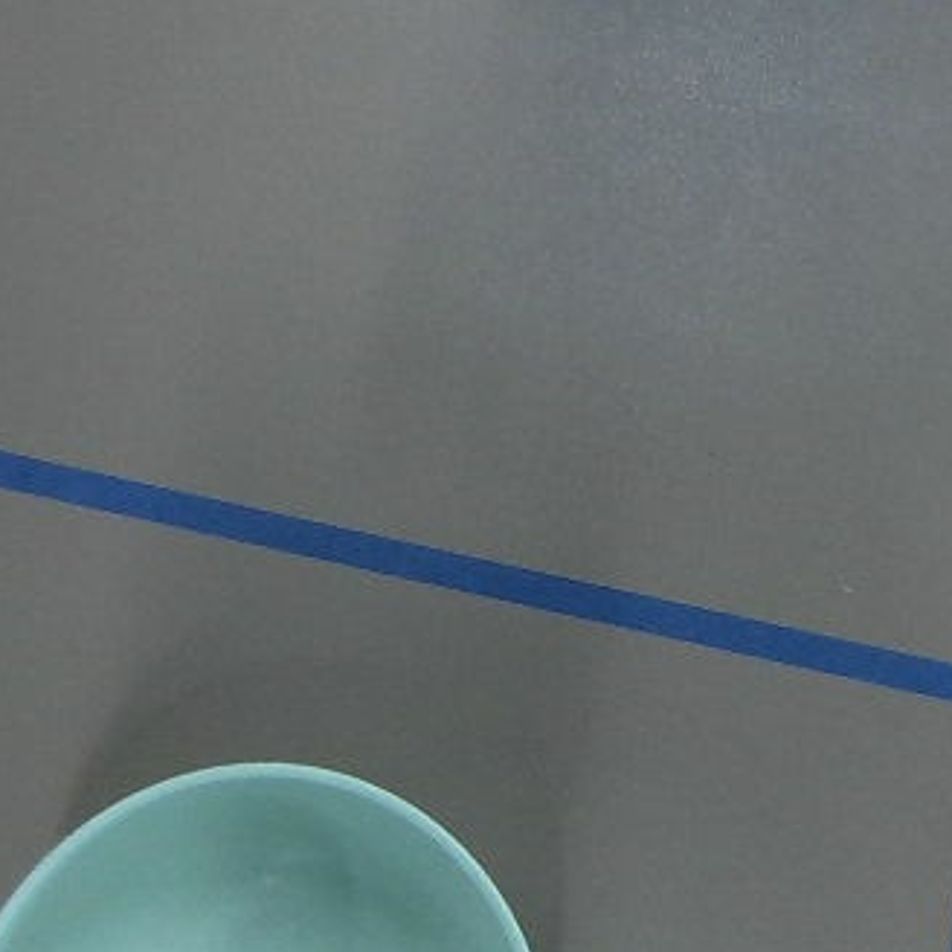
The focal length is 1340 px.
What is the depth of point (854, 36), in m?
0.42
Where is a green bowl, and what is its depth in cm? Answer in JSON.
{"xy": [253, 895], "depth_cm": 35.2}
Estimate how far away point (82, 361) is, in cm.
38.7
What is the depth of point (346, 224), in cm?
39.9
